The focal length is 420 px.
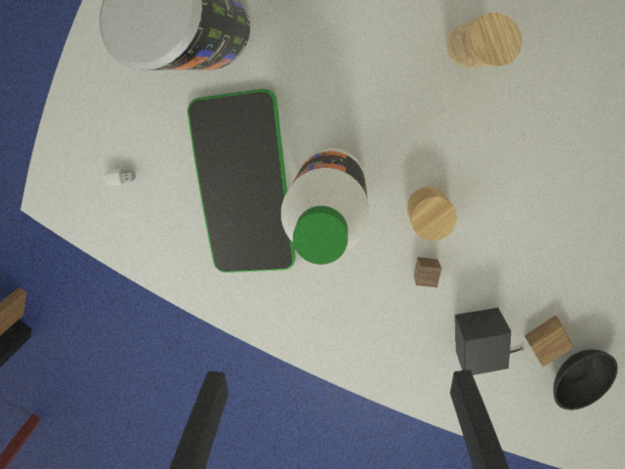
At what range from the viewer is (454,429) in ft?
1.446

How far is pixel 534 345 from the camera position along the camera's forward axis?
1.209ft

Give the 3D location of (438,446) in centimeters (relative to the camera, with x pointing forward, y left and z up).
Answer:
(130.5, -43.6, -74.0)

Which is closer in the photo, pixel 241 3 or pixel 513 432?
pixel 241 3

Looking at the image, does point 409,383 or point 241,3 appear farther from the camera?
point 409,383

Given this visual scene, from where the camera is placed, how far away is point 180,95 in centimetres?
33.4

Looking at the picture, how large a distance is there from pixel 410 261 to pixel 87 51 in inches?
13.88

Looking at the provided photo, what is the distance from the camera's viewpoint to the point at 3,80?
0.975 metres

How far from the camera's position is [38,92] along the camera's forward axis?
3.224ft

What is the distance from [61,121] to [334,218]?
0.992ft

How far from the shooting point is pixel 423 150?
333 mm

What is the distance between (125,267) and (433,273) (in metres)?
0.296

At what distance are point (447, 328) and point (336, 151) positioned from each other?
20.4cm

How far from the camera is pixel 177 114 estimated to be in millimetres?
340

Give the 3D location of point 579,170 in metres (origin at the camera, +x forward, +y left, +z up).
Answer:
(0.323, -0.238, 0.057)

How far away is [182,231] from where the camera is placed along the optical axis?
379 millimetres

